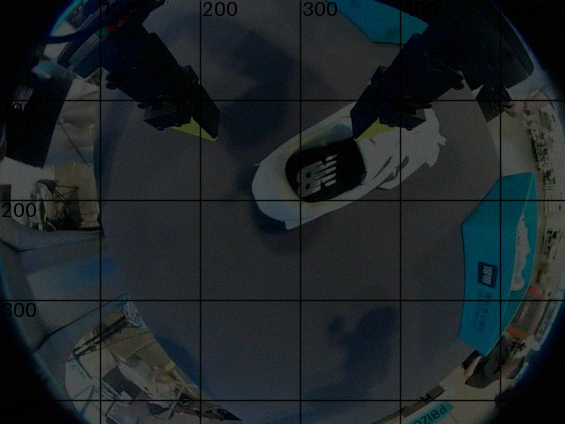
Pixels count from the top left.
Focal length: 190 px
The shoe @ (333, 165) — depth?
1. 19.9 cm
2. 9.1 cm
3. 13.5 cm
1
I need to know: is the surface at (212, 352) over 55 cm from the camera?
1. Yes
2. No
2
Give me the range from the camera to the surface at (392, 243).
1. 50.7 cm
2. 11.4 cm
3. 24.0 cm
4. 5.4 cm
3
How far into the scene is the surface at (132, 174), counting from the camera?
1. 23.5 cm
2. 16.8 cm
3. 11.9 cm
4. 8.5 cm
1
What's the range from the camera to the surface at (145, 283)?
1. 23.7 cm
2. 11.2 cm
1
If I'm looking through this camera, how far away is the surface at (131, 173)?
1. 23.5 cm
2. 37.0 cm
1
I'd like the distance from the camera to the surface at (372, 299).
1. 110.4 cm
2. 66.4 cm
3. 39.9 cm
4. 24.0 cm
4
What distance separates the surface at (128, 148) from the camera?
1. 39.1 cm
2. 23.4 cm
2
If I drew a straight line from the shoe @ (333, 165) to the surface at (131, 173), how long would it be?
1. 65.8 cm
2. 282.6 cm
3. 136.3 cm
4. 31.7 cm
4
